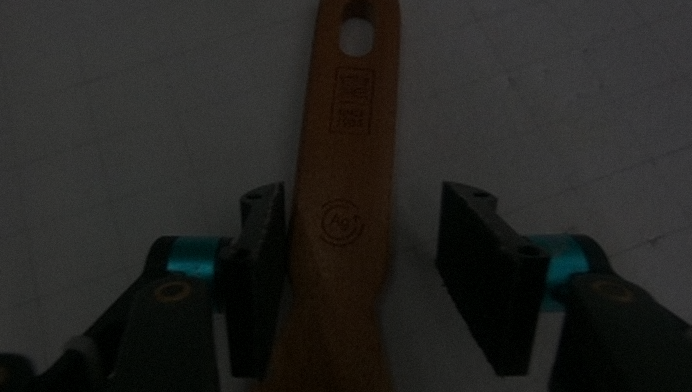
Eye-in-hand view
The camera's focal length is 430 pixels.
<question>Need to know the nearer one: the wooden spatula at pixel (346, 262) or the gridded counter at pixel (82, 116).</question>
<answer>The wooden spatula</answer>
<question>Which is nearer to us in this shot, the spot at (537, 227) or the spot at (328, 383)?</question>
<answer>The spot at (328, 383)</answer>
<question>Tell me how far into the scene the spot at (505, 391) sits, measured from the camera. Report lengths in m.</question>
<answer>Approx. 0.101 m</answer>
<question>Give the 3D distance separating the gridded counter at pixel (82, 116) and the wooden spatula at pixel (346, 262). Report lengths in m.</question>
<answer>Approx. 0.090 m</answer>
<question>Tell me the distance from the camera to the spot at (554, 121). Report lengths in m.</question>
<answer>Approx. 0.124 m</answer>
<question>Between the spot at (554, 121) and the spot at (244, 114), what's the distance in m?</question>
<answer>Approx. 0.088 m</answer>
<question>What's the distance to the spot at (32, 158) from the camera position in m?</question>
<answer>Approx. 0.114 m</answer>
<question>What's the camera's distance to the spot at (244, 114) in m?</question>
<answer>Approx. 0.121 m</answer>
